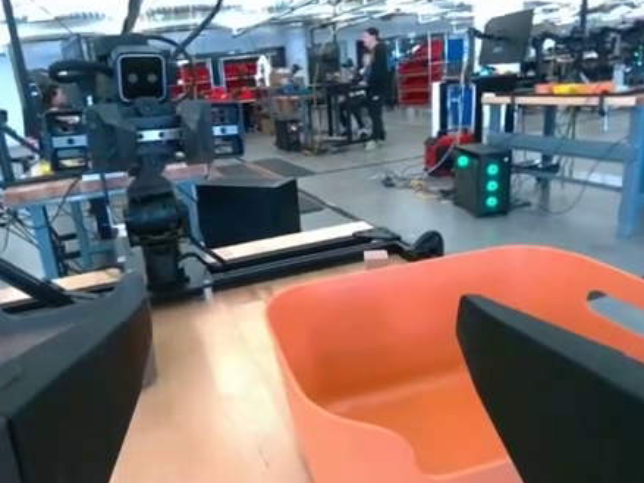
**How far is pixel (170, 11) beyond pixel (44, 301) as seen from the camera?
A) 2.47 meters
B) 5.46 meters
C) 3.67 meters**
C

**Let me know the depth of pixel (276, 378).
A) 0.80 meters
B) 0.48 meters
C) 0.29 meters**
B

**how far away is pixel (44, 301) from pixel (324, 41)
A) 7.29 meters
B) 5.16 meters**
B

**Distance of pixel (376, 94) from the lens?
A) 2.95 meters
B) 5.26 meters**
B

